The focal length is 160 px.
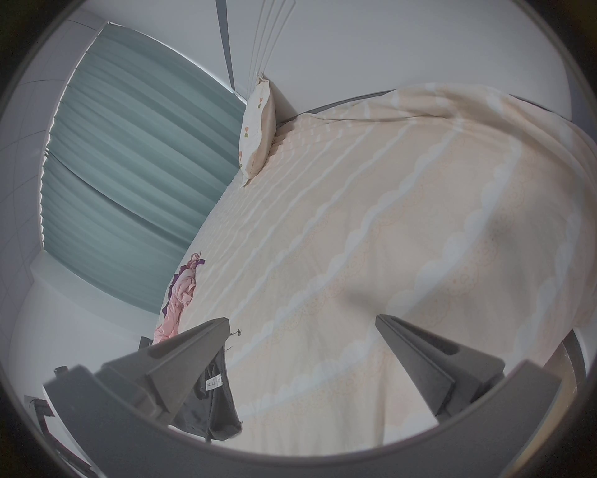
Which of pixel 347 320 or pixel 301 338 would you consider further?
pixel 301 338

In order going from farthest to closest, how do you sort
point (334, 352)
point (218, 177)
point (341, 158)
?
1. point (218, 177)
2. point (341, 158)
3. point (334, 352)

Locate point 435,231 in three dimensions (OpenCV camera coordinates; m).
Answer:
(0.106, -0.006, 0.101)

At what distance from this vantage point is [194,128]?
1.12m

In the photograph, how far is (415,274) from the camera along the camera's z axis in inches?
3.98

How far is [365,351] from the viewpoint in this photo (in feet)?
0.33

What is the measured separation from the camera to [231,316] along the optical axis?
10.21 inches

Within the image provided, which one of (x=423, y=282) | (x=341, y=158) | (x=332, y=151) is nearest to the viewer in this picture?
(x=423, y=282)

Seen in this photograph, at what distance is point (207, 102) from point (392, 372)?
1846 mm

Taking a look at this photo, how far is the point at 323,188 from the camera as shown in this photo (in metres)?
0.24

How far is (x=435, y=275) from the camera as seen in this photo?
9.0 cm

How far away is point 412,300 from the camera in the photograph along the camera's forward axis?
95mm

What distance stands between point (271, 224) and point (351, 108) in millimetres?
308

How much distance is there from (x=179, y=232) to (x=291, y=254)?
190.9 centimetres

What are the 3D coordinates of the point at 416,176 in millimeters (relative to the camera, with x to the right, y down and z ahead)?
(120, -63, 133)

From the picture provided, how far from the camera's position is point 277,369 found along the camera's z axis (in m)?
0.14

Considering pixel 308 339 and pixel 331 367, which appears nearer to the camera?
pixel 331 367

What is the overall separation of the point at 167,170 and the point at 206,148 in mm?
442

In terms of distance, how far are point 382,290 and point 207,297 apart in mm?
432

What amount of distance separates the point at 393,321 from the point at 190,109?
6.005ft

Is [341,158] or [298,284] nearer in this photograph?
[298,284]

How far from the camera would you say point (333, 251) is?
0.17m

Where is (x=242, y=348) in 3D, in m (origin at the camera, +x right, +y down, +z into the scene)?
(-0.080, 0.156, 0.198)
